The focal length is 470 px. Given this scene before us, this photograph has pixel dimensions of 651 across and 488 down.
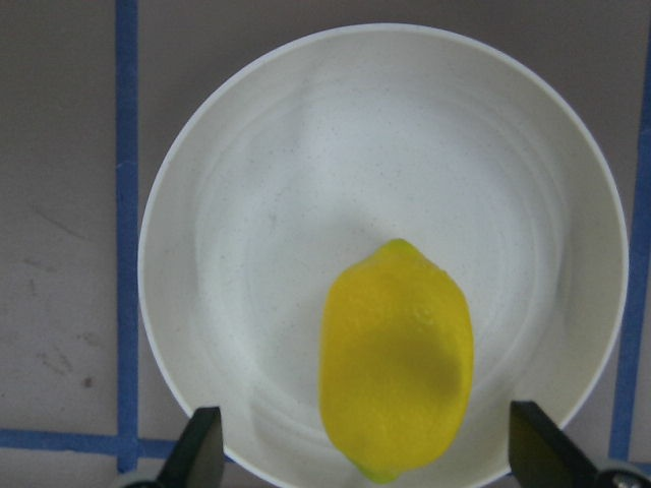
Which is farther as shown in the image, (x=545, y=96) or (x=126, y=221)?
(x=126, y=221)

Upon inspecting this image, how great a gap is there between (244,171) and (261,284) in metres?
0.05

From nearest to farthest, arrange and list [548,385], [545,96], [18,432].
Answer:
[545,96], [548,385], [18,432]

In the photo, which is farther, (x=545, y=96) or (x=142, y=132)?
(x=142, y=132)

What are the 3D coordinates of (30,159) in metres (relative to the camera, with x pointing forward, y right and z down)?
(0.211, -0.133, -0.039)

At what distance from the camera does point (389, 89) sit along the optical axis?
197 millimetres

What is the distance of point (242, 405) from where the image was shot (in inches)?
8.22

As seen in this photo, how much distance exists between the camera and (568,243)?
0.664 feet

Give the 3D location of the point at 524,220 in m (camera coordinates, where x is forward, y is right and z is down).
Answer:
(0.206, 0.086, -0.011)

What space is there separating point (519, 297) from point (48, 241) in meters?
0.21

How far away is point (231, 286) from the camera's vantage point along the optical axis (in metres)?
0.21

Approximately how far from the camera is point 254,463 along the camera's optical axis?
0.653ft

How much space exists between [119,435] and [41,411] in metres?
0.04

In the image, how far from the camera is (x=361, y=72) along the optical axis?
192 mm

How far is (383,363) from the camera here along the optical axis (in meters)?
0.16

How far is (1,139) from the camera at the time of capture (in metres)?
0.21

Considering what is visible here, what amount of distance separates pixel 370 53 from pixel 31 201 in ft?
0.54

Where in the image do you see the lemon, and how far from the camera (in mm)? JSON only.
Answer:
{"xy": [396, 359], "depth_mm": 162}
